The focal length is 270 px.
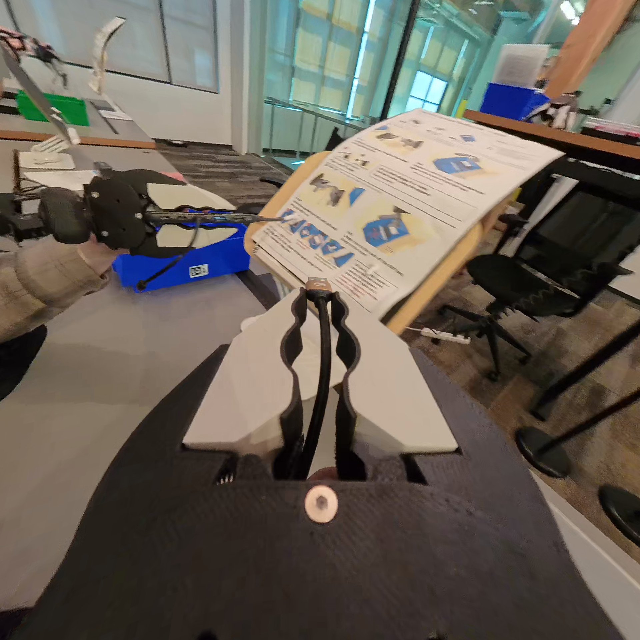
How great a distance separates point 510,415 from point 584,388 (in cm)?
76.8

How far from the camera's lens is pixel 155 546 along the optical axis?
0.145 feet

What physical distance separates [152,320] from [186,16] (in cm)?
543.6

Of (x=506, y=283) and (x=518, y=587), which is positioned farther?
(x=506, y=283)

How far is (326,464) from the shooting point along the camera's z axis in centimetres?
38.4

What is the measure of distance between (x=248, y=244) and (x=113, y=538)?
1.587 ft

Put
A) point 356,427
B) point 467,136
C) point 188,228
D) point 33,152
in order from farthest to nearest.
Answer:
point 33,152 → point 467,136 → point 188,228 → point 356,427

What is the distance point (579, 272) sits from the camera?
1099mm

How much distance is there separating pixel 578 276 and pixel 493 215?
1.062 meters

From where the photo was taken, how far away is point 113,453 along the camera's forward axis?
34.3 centimetres

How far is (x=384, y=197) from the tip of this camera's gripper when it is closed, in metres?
0.318

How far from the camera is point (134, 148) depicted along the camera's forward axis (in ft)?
5.054

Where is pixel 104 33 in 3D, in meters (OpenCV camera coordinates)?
(-1.315, -1.749, 1.641)

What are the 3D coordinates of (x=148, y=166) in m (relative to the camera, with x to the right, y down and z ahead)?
(-0.869, -0.777, 1.363)

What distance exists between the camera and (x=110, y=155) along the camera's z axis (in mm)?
1362

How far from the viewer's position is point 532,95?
3.564ft

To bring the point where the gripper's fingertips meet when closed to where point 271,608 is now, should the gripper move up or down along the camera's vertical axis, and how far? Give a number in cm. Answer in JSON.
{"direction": "down", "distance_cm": 5.6}

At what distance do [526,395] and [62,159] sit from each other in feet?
8.816

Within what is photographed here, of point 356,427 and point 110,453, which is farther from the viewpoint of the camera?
point 110,453

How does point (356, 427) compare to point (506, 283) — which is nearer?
point (356, 427)

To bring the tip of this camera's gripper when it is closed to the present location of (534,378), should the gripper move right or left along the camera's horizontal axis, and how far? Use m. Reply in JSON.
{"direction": "right", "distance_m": 1.394}

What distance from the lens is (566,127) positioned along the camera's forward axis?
3.702ft

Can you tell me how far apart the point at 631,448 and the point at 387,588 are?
7.554ft

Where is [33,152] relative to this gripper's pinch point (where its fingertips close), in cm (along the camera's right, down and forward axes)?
(-125.4, -71.8, 102.2)

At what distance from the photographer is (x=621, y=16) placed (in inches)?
61.07

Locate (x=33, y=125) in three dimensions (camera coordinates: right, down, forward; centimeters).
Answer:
(-147.0, -99.5, 137.6)

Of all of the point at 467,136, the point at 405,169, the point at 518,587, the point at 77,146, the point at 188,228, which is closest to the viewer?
the point at 518,587
